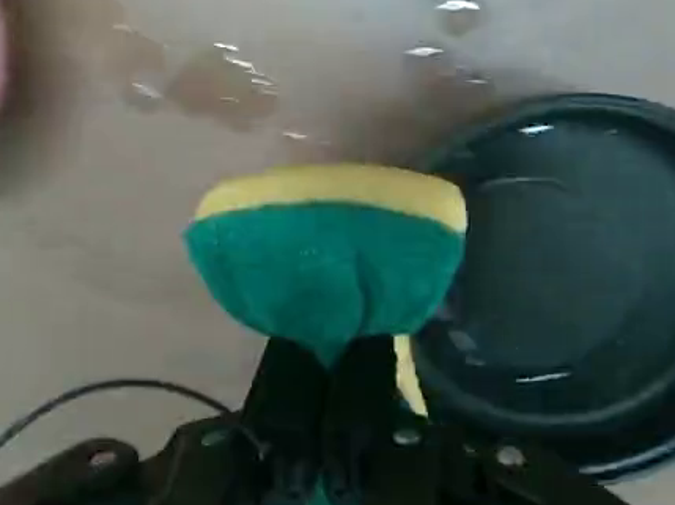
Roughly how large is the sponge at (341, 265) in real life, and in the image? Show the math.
Real span ≈ 6.2 cm
Edges: (195, 265), (458, 265)
Apparent span = 458 - 195 = 263 px
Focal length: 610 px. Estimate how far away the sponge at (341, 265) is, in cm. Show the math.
Depth = focal length * real span / apparent span = 610 * 6.2 / 263 = 14.4 cm
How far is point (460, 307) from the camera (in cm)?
26.0
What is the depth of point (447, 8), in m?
0.232
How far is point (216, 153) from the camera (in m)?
0.256
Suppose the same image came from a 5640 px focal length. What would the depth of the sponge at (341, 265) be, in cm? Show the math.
Depth = focal length * real span / apparent span = 5640 * 6.2 / 263 = 133.0 cm
